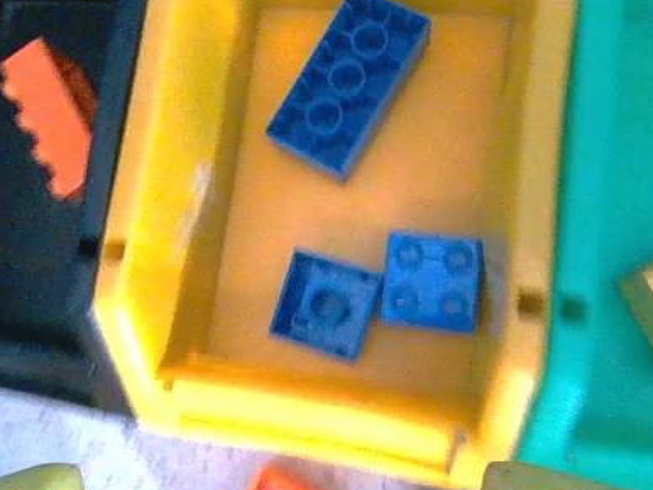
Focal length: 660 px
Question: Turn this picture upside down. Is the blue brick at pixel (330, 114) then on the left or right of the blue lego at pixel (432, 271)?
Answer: right

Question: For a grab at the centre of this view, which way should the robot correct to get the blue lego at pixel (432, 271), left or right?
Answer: right

